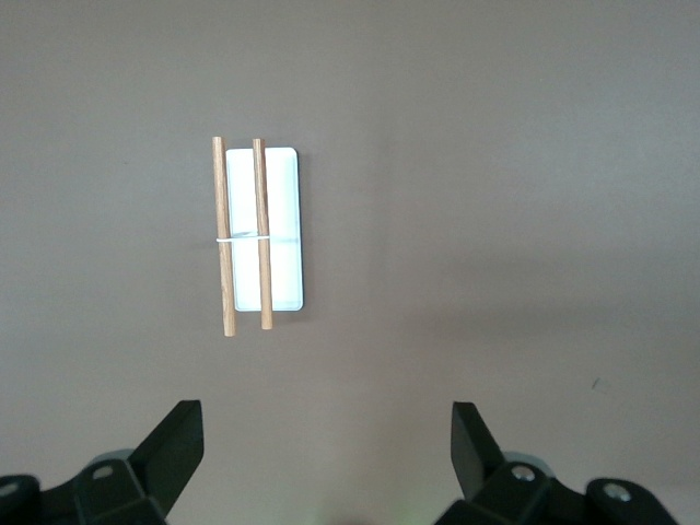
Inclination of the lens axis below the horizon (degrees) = 83 deg
